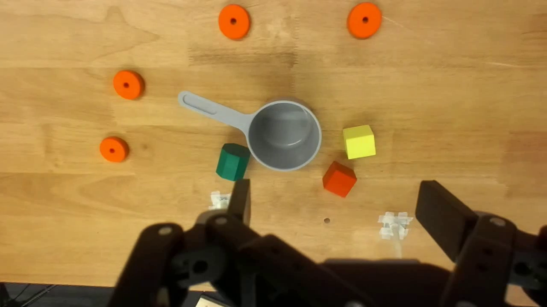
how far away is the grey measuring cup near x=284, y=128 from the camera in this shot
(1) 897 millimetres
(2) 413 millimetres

(2) 413 millimetres

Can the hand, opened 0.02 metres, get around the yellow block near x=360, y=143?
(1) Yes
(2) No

(2) No

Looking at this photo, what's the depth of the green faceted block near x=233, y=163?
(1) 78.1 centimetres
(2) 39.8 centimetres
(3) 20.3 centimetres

(2) 39.8 centimetres

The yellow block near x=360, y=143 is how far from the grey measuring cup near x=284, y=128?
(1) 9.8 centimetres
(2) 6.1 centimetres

(1) 9.8 centimetres

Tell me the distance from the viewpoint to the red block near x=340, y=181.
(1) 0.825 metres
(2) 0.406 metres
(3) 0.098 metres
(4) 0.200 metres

(2) 0.406 metres

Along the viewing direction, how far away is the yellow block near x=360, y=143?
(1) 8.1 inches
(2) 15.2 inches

(2) 15.2 inches

